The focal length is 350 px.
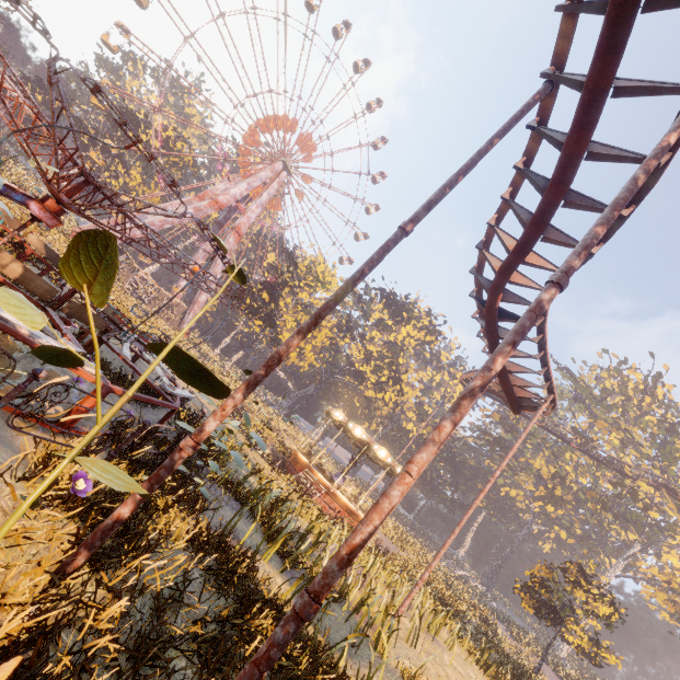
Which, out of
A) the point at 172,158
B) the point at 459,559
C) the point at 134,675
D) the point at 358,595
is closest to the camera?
the point at 134,675

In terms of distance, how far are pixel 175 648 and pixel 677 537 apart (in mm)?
50648

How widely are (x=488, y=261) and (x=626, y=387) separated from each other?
55.8 m

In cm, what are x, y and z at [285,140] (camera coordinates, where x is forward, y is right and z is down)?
(4896, -765, -2771)

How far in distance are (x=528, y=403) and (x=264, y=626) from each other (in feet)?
39.8

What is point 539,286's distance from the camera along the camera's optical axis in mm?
8827

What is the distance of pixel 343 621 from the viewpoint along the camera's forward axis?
336 inches

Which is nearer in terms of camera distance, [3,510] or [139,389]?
[3,510]

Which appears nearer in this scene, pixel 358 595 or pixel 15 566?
pixel 15 566

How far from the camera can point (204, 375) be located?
1622 millimetres

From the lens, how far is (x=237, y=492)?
977 cm

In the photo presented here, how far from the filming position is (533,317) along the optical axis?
3669mm

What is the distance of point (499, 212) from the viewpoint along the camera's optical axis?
28.4 ft

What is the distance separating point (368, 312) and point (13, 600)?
53012 mm

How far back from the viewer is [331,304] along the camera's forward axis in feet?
15.0

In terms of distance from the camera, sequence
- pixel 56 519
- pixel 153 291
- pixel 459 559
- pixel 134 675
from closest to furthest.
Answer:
pixel 134 675
pixel 56 519
pixel 153 291
pixel 459 559

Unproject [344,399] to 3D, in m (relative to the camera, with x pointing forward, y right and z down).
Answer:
(74.15, 0.88, 12.55)

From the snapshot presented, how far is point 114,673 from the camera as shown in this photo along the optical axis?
3329 mm

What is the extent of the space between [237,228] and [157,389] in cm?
4185

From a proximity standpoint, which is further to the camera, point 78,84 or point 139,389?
point 78,84

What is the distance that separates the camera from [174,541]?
5806 millimetres

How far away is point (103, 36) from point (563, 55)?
46408mm

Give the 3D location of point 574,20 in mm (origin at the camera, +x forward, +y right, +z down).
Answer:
(5534, 3664, -5002)
